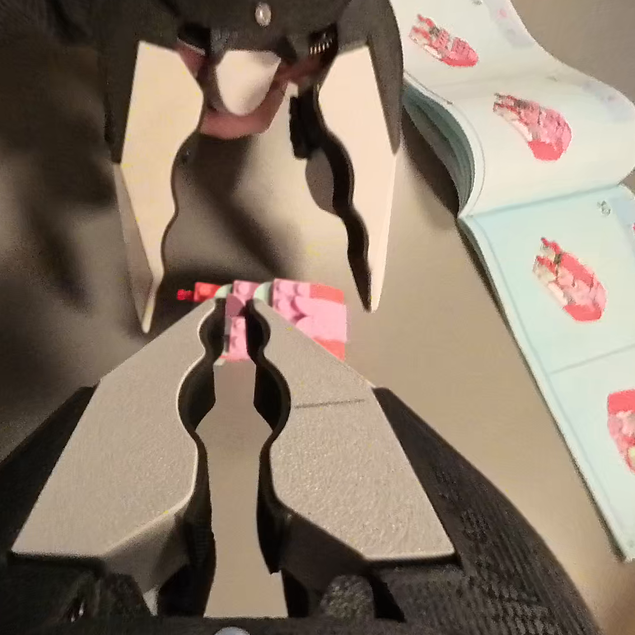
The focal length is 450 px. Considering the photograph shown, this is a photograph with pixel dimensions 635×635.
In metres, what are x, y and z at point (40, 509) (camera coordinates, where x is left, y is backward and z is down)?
(0.044, -0.062, 0.030)

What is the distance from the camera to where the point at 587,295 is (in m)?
0.30

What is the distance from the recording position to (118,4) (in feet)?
0.48

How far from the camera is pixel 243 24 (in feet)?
0.53

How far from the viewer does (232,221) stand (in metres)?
0.24

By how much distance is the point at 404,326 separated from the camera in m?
0.26

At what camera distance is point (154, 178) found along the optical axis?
159 millimetres

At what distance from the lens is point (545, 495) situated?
0.807ft

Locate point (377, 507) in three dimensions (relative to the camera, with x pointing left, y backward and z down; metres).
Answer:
(-0.008, -0.072, 0.030)

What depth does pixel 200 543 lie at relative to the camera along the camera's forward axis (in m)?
0.18

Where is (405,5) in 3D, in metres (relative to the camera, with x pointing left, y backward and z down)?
(-0.054, -0.347, -0.216)

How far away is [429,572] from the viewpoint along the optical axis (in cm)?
6.4
